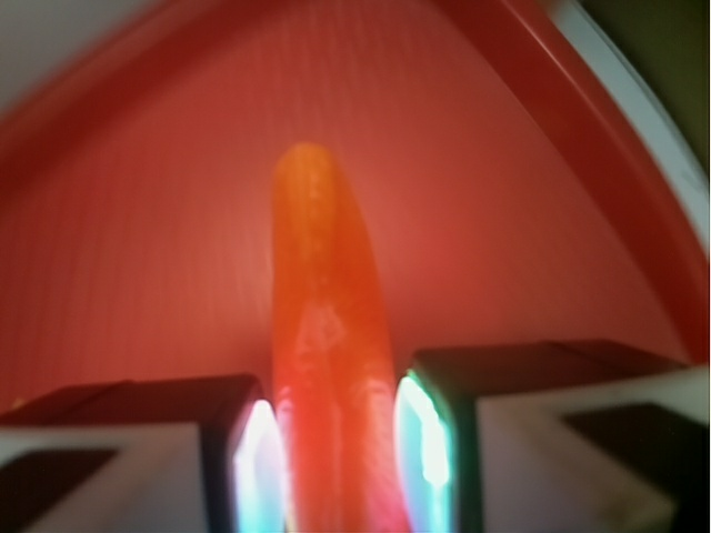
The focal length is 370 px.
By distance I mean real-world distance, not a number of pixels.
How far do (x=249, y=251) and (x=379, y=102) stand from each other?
6.8 cm

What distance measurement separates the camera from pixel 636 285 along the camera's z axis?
0.13 metres

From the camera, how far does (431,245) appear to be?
0.409ft

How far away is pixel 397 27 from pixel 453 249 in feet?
0.27

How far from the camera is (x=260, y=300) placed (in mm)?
122

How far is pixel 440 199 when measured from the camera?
4.93 inches

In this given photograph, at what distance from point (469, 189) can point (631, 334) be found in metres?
0.08

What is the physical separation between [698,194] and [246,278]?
186 millimetres

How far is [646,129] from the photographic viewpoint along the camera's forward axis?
5.38 inches

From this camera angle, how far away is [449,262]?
0.410ft

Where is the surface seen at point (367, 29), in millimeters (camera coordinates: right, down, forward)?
(10, -86, 125)

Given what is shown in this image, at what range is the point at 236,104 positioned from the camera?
123 millimetres

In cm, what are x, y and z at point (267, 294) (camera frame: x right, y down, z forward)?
(-2.3, 0.8, 12.2)

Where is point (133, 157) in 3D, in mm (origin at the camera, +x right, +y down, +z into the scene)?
(-69, -39, 121)

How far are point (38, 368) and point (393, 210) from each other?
13.4 cm

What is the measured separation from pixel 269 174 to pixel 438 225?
60mm

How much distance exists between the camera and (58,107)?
10.9cm

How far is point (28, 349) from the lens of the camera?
0.12m
